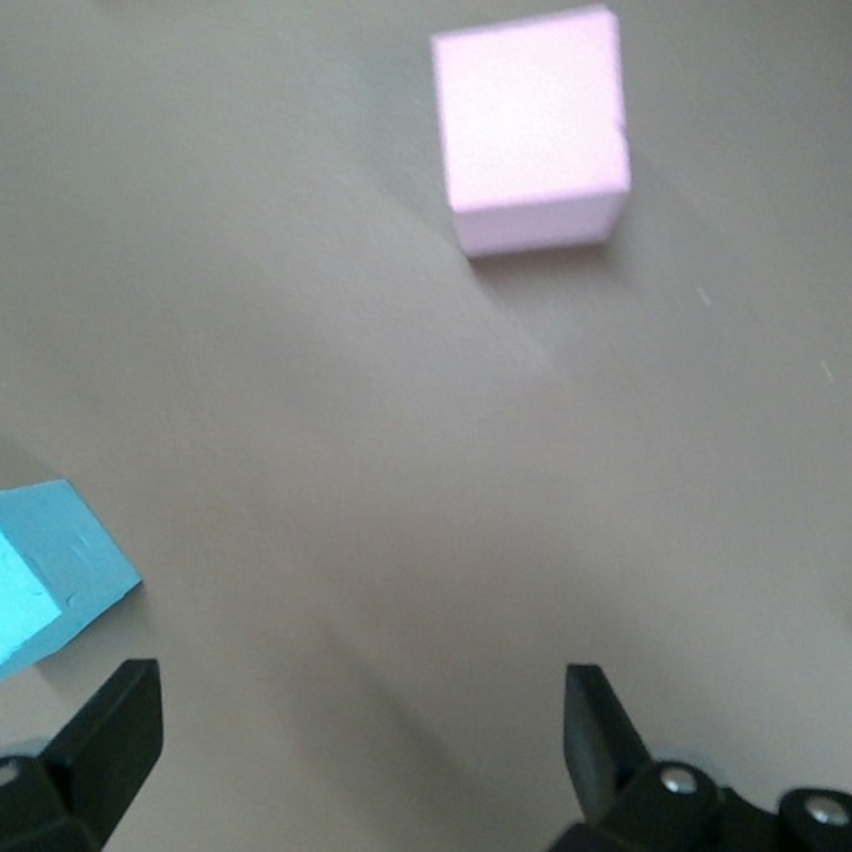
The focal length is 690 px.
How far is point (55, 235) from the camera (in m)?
0.331
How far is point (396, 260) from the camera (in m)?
0.306
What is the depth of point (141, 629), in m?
0.329
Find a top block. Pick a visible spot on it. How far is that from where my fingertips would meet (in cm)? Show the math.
Where the fingertips would meet: at (369, 678), depth ≈ 16.4 cm
Top block: at (529, 89), depth ≈ 23.1 cm
Forward = object depth - fingertip depth = 23.1 - 16.4 = 6.7 cm
Right of the fingertips ≈ 5.0 cm
Down from the fingertips ≈ -17.5 cm
Straight-line distance = √(forward² + right² + down²) = √(6.7² + 5.0² + (-17.5)²) = 19.4 cm
